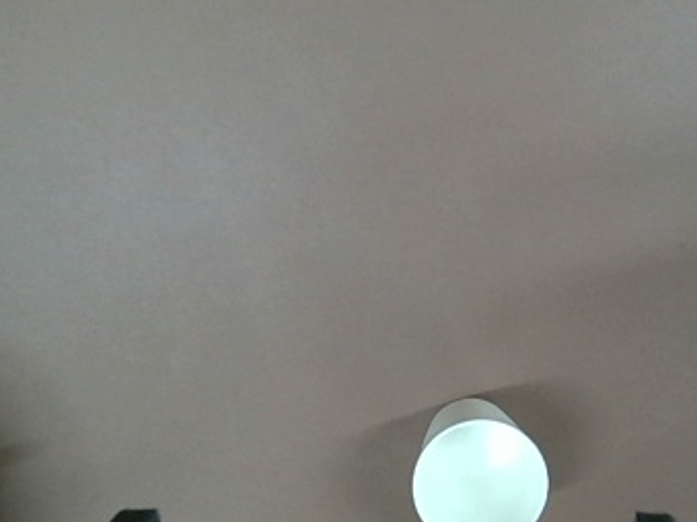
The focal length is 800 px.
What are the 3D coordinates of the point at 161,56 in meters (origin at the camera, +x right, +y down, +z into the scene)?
(-0.116, -0.129, 0.518)

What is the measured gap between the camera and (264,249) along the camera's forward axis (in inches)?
20.69

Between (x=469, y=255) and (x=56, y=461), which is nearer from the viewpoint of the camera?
(x=469, y=255)

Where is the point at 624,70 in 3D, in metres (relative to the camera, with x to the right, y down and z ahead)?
(0.177, -0.122, 0.493)

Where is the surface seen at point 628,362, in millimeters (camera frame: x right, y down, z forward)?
(186, 68, 513)

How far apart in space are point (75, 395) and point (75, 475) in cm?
5.5

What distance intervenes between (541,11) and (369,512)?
349 millimetres

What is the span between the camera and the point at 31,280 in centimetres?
54.0

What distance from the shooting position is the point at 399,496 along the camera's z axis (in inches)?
21.11

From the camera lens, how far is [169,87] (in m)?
0.52

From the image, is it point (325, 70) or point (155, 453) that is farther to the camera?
point (155, 453)

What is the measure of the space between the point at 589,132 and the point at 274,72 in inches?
8.04

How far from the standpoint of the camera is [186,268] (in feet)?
1.74

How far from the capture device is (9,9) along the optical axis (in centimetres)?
52.3

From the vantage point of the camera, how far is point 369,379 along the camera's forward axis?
0.53 meters

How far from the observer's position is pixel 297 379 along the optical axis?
53.3 centimetres

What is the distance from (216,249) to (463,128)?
0.18m

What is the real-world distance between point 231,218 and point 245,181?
0.084 ft

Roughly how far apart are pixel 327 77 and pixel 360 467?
257 millimetres

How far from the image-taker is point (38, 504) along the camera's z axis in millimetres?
557

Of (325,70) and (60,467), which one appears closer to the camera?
(325,70)
